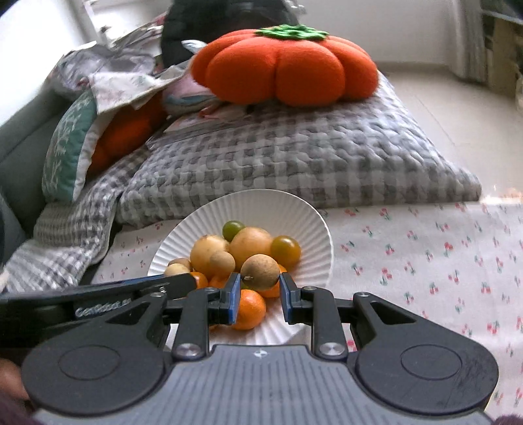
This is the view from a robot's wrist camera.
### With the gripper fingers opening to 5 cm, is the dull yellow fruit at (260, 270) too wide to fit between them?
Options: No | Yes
No

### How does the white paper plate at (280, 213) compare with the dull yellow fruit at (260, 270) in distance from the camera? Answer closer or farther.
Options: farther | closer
farther

